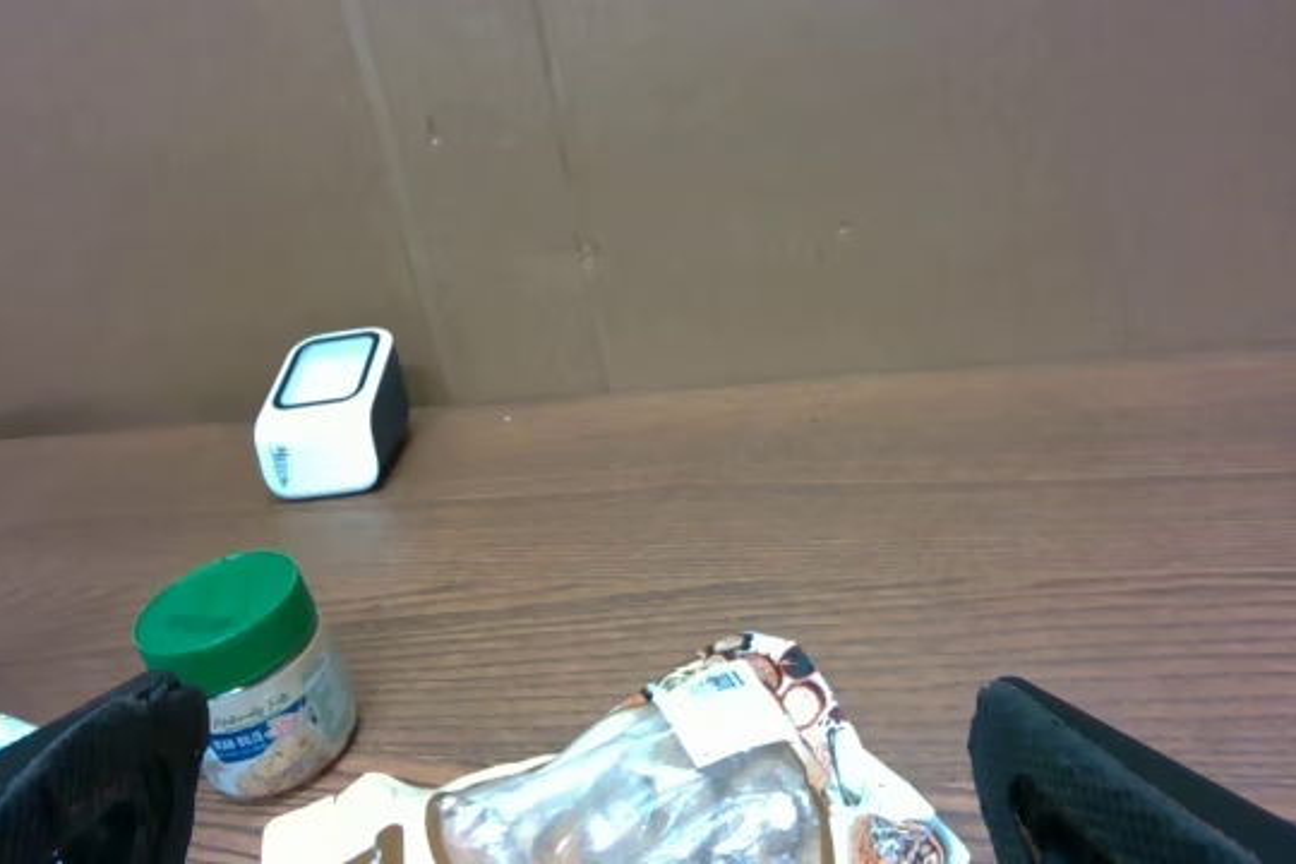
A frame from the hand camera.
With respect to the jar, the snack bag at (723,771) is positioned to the right in the frame.
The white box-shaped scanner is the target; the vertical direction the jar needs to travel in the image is up.
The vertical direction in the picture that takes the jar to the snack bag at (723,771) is down.
